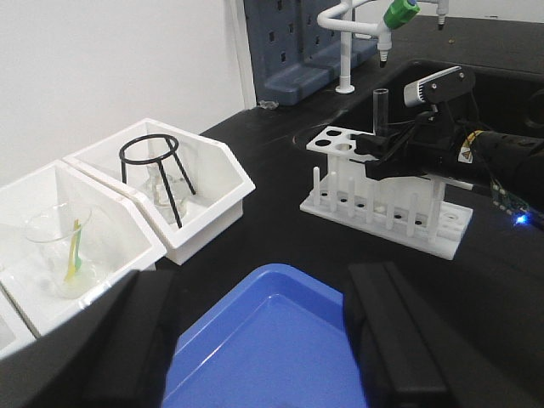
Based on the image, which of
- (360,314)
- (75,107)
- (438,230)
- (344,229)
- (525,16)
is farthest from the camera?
(525,16)

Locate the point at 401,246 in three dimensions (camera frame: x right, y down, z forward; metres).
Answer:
(0.180, 0.076, 0.560)

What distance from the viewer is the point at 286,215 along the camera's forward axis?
63.8 centimetres

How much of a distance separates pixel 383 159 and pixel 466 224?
0.606ft

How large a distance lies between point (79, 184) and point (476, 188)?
491mm

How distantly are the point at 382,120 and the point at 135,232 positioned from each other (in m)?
0.34

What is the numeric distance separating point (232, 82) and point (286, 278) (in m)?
0.55

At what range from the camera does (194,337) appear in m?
0.44

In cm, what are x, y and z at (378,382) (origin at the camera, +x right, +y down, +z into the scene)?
(2.3, 3.9, 8.6)

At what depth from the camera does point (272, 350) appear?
17.79 inches

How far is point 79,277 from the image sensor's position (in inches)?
21.77

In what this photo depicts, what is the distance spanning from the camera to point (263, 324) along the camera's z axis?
0.48 m

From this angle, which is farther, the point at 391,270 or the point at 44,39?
the point at 44,39

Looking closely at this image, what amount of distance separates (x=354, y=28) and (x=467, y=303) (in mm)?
522

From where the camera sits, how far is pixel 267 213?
64.7 centimetres

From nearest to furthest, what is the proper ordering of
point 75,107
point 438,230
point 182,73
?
point 438,230 → point 75,107 → point 182,73

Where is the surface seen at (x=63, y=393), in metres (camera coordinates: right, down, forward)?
(-0.035, 0.036, 0.074)

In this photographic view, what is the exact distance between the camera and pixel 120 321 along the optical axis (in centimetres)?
10.0

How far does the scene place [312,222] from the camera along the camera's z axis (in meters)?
0.62

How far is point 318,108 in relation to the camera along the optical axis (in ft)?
3.07

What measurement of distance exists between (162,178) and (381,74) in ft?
2.33

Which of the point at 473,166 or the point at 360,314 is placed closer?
the point at 360,314

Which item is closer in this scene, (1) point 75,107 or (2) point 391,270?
(2) point 391,270
